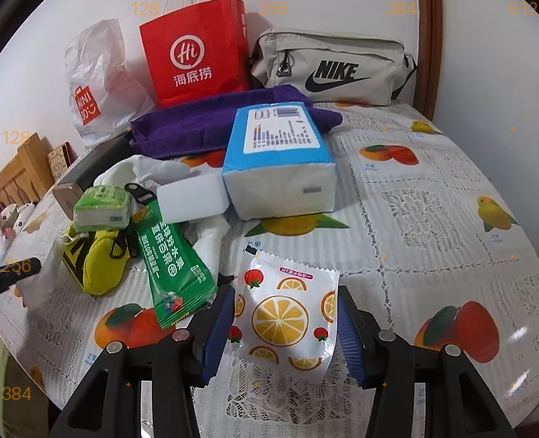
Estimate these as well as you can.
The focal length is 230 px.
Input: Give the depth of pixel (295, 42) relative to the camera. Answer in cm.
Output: 38.7 cm
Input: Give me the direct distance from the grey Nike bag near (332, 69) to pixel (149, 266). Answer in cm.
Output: 47.5 cm
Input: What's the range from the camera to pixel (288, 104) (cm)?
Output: 26.7 cm
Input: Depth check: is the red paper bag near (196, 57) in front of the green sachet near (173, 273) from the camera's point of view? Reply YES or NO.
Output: NO
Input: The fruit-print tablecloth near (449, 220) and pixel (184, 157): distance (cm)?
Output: 34.9 cm
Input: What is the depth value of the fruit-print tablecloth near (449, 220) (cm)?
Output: 18.1 cm
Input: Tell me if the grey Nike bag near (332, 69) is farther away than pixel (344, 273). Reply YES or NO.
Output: YES
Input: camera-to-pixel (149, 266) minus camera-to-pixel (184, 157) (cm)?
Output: -15.4 cm
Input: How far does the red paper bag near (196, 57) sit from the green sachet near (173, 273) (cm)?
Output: 48.0 cm
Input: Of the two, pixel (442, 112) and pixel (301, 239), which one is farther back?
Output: Pixel (442, 112)
